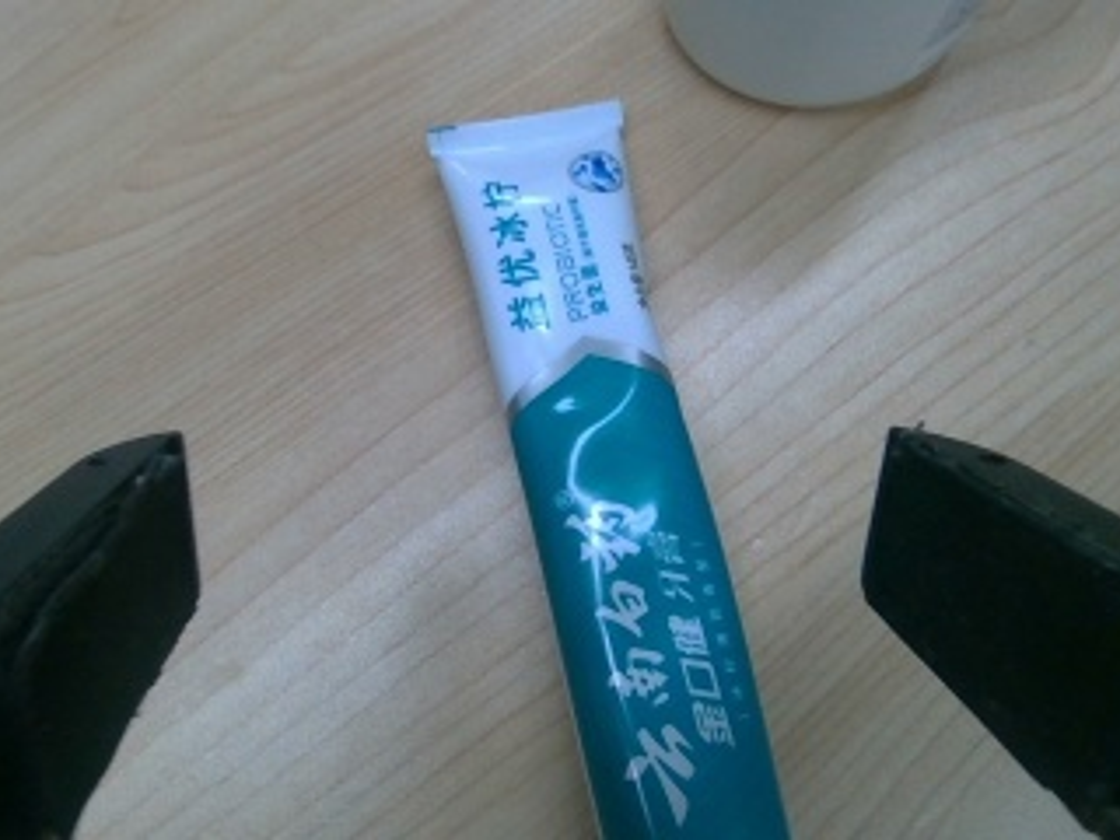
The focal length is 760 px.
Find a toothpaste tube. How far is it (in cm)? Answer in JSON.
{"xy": [666, 712], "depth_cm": 13.0}
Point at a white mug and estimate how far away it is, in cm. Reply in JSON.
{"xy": [810, 54], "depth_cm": 15.9}
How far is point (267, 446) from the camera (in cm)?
17.9
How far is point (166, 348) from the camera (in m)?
0.191
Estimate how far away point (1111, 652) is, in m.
0.064
